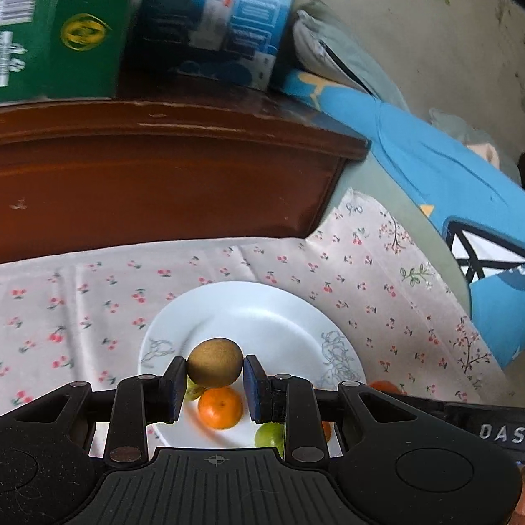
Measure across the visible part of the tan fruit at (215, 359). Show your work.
Real size ~ 2.3 cm
Endpoints: (215, 338), (215, 387)
Size in pixels = 387 - 338 = 49 px
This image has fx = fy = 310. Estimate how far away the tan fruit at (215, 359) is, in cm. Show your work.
Distance from the camera = focal length * real size / size in pixels = 310 * 2.3 / 49 = 14.6 cm
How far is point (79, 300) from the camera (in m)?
0.27
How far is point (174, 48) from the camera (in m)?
0.38
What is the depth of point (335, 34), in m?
0.31
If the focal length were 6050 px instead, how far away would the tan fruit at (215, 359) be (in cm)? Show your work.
Distance from the camera = focal length * real size / size in pixels = 6050 * 2.3 / 49 = 284.0 cm
